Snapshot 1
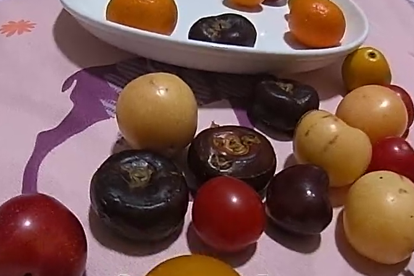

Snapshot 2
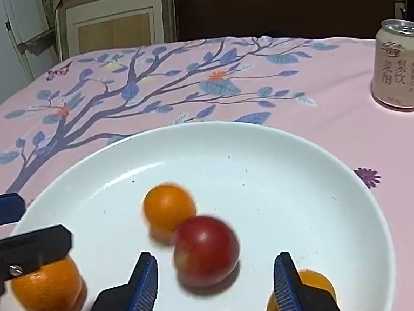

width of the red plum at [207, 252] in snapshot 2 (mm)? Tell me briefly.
Looks like 39 mm.
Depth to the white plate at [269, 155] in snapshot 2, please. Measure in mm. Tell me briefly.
About 266 mm from the camera.
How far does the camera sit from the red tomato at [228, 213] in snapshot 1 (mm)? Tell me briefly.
About 141 mm from the camera.
